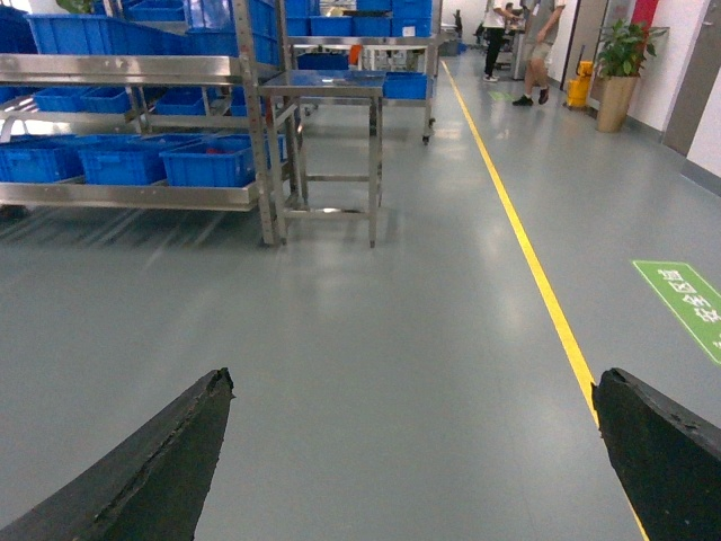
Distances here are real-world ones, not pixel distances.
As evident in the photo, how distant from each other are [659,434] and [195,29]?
2513 mm

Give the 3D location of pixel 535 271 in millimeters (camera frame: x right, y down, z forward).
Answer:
(796, -43, 2132)

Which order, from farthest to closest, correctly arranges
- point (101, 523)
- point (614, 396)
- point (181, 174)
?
point (181, 174), point (614, 396), point (101, 523)

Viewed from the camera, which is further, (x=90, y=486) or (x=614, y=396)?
(x=614, y=396)

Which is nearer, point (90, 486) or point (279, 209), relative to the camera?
point (90, 486)

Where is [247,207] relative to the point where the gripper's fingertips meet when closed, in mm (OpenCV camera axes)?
(-562, -358, 1998)

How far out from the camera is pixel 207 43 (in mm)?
2184

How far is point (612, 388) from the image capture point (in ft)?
0.311

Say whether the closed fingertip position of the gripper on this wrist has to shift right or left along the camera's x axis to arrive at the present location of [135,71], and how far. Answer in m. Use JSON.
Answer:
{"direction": "left", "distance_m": 0.935}

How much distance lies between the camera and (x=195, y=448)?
82 mm

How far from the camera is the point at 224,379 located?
9.7 cm

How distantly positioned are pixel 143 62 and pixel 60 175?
796 millimetres

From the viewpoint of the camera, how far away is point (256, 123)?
1993 millimetres

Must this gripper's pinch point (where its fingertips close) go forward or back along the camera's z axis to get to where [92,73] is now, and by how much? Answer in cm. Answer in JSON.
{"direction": "forward", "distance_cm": 172.5}

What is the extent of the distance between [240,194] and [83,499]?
6.922 ft

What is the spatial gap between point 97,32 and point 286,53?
0.930 metres

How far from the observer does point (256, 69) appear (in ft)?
6.329

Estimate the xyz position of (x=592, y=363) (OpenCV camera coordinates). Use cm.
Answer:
(78.6, 29.1, 157.4)

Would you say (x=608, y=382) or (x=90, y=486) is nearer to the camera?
(x=90, y=486)

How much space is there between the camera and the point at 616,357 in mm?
1605

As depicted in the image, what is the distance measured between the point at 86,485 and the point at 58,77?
7.626 feet

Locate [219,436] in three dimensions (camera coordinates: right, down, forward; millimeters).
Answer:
(-31, 33, 94)

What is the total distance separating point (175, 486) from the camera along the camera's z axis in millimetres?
77

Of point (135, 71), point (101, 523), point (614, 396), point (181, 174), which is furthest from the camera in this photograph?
point (181, 174)

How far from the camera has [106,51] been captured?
6.023 feet

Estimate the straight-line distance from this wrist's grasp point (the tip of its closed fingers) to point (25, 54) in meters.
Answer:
2.385
